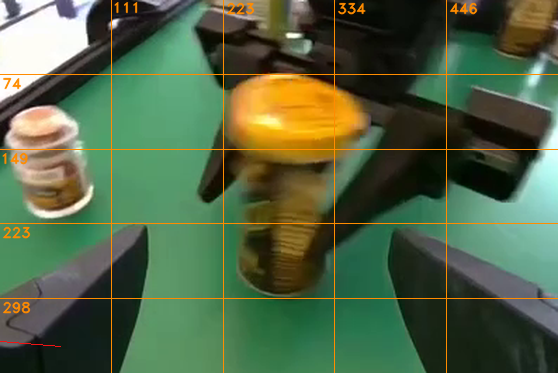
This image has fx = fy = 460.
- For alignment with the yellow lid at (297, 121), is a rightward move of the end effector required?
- yep
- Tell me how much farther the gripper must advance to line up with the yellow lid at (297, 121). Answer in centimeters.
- I'd say 8.1 cm.
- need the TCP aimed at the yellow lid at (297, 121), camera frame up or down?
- The gripper should go up.
